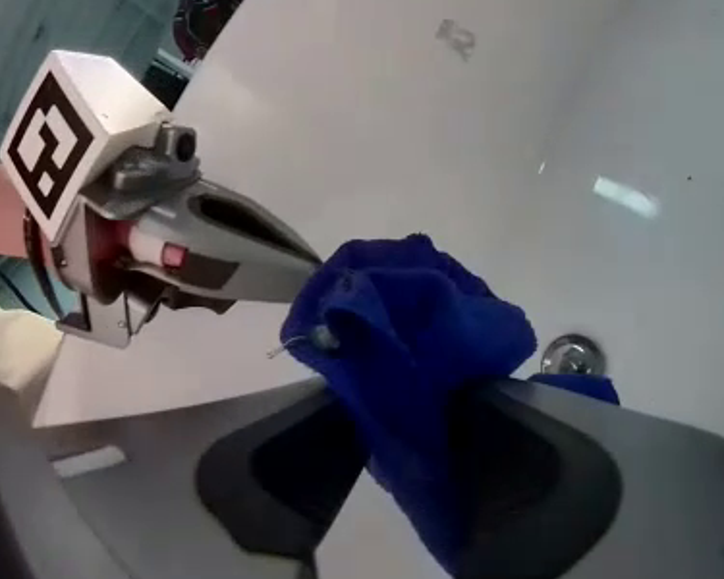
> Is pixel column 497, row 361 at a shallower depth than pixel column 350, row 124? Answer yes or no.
yes
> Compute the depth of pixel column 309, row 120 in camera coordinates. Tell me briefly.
Pixel column 309, row 120 appears at a camera distance of 0.293 m.
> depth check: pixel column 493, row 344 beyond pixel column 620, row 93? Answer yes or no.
no
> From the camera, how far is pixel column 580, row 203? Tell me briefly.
Pixel column 580, row 203 has a depth from the camera of 0.286 m.
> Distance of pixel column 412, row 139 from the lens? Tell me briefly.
In this image, the depth of pixel column 412, row 139 is roughly 0.319 m.
